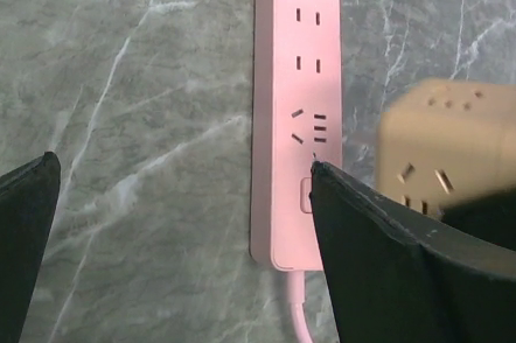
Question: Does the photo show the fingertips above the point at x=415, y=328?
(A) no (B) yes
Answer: B

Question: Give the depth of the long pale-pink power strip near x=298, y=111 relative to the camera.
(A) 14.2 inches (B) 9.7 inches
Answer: B

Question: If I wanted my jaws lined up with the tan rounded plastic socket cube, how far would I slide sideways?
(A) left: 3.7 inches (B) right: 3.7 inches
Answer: B

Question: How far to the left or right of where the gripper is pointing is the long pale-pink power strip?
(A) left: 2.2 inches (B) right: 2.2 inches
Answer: B

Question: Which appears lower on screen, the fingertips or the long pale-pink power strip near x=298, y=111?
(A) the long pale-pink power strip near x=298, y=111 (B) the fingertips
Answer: B

